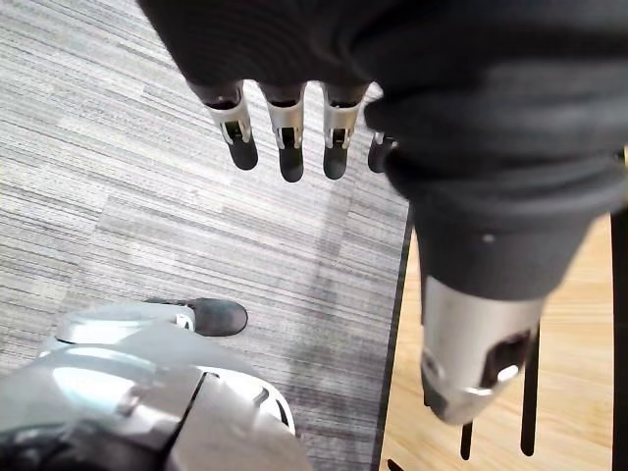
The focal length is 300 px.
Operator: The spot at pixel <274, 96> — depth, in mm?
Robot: The spot at pixel <274, 96> sits about 125 mm away.
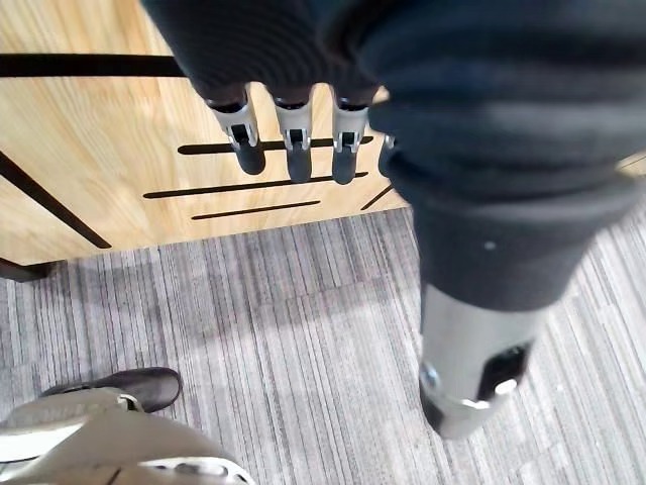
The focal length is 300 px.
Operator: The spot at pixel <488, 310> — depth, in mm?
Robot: The spot at pixel <488, 310> sits about 72 mm away.
